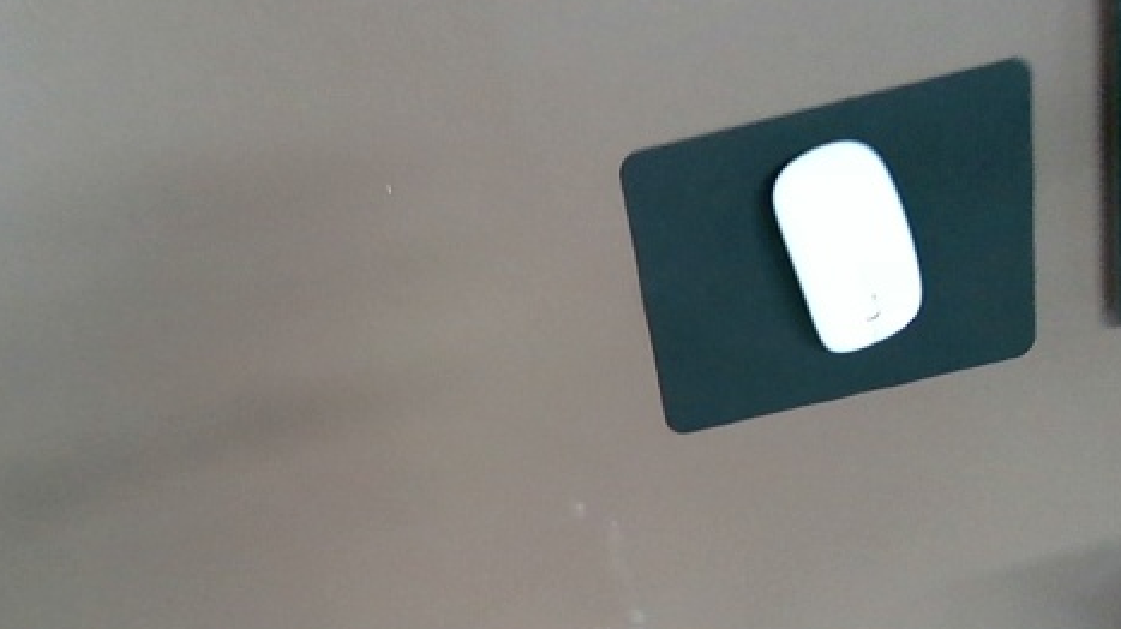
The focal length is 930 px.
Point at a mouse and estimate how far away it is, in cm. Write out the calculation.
Pixel: (838, 207)
Opposite edges: (815, 146), (884, 338)
Span in pixels = sqrt((884 - 815)^2 + (338 - 146)^2) = 204 px
Physical span: about 10.7 cm
Distance = focal length * physical span / span in pixels = 930 * 10.7 / 204 = 48.8 cm
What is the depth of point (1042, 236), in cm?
48.7
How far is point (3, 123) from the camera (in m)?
0.454
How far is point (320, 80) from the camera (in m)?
0.449
